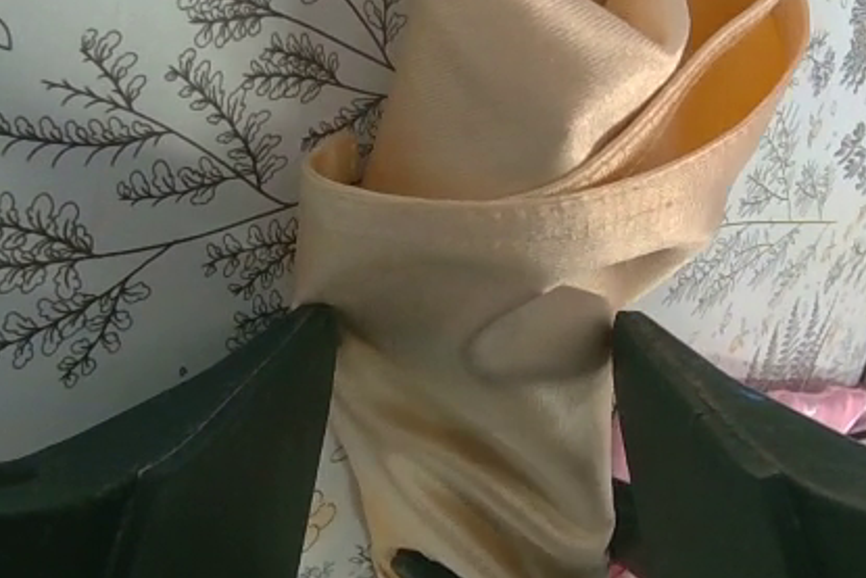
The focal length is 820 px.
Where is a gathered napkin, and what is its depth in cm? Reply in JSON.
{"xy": [606, 36], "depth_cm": 11.9}
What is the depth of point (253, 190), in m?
0.13
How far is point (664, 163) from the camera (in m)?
0.13
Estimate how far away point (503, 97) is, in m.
0.12
